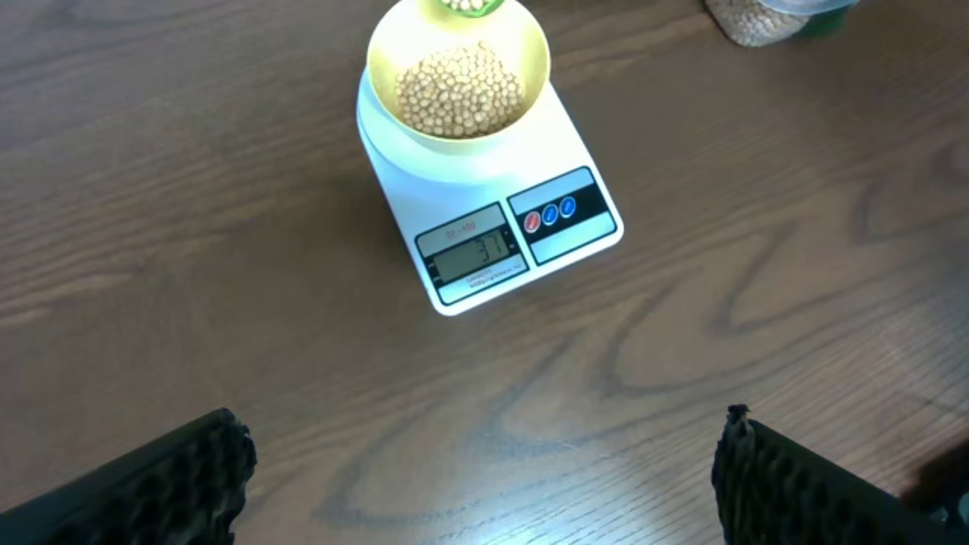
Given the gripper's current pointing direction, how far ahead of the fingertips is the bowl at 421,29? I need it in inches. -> 12.3 inches
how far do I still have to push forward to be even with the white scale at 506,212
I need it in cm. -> 27.0 centimetres
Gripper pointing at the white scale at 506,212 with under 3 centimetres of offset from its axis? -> no
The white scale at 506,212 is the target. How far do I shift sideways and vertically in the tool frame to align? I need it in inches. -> right: 0.5 inches and down: 1.8 inches
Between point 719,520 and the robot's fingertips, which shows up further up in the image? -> the robot's fingertips
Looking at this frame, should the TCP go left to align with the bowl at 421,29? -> yes
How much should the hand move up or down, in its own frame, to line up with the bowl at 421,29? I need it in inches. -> up: 2.9 inches
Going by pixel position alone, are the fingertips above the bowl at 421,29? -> no
